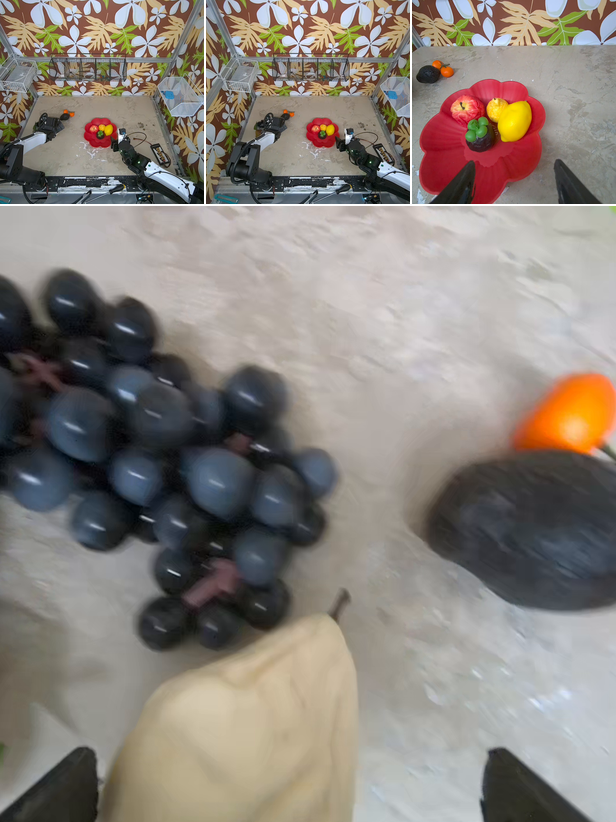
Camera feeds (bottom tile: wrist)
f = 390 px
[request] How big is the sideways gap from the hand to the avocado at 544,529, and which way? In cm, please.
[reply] Right 8.7 cm.
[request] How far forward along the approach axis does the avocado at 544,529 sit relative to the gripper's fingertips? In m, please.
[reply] 0.059 m.
